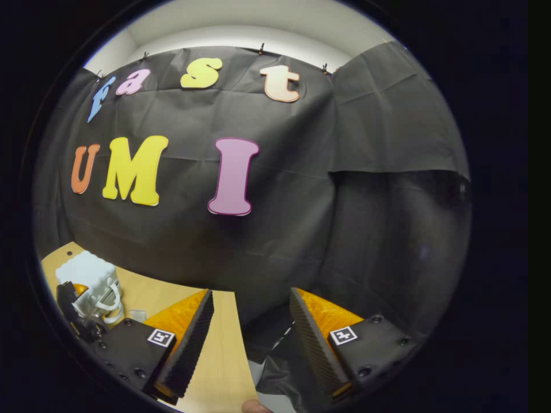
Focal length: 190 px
The spot at pixel (342, 150) lies at roughly 80.4 centimetres from the camera.
Of the spot at pixel (148, 295) and the spot at pixel (146, 255), the shallower in depth is the spot at pixel (148, 295).
The spot at pixel (149, 187) sits 62.8 centimetres from the camera.
